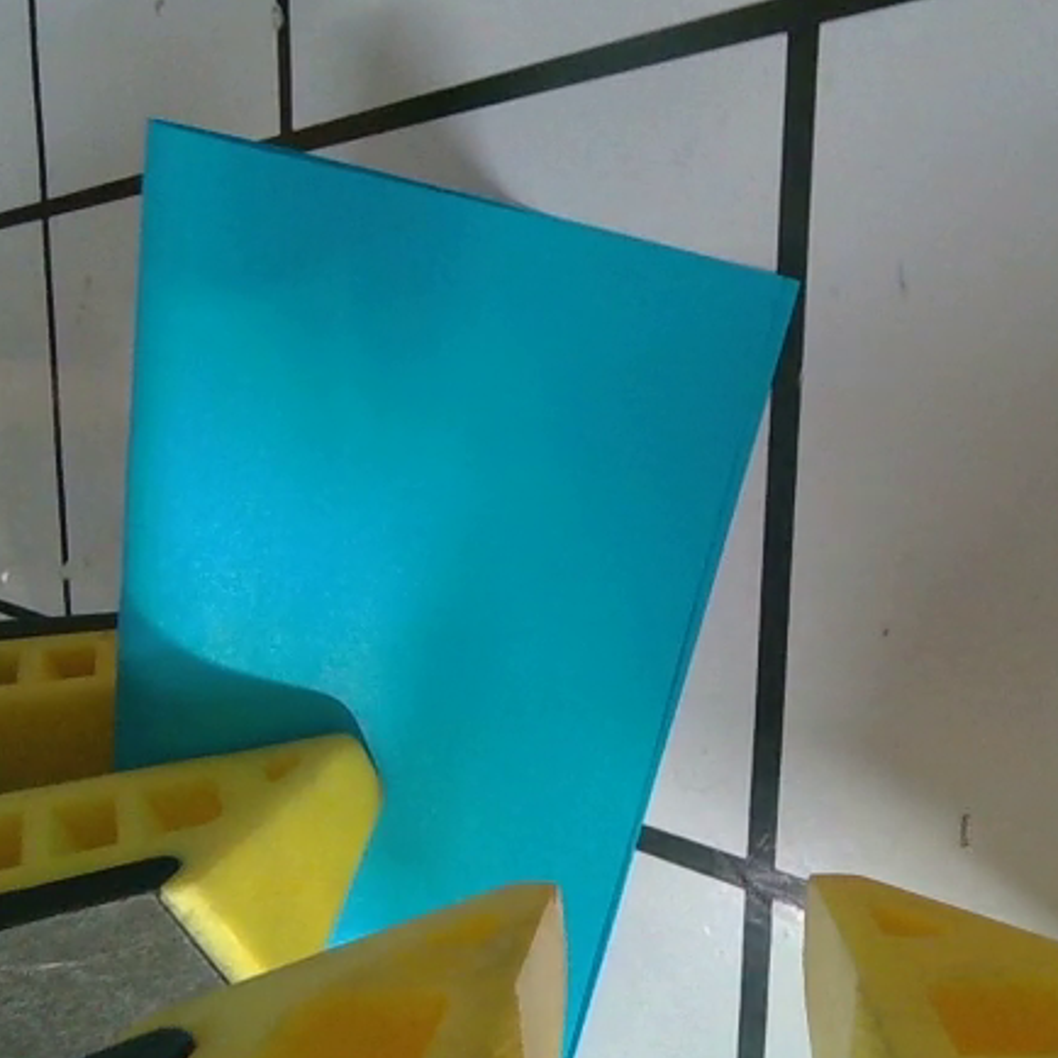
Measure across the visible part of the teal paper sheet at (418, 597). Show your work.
True size: about 7.9 cm
Opposite edges: (127, 514), (684, 673)
Size in pixels = sqrt((684 - 127)^2 + (673 - 514)^2) = 579 px
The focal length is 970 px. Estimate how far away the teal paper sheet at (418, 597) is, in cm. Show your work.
Distance from the camera = focal length * true size / size in pixels = 970 * 7.9 / 579 = 13.2 cm
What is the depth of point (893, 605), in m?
0.10
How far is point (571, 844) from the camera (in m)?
0.14
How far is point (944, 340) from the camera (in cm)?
9.8
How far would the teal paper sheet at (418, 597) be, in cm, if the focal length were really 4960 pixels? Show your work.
Distance from the camera = focal length * true size / size in pixels = 4960 * 7.9 / 579 = 67.7 cm
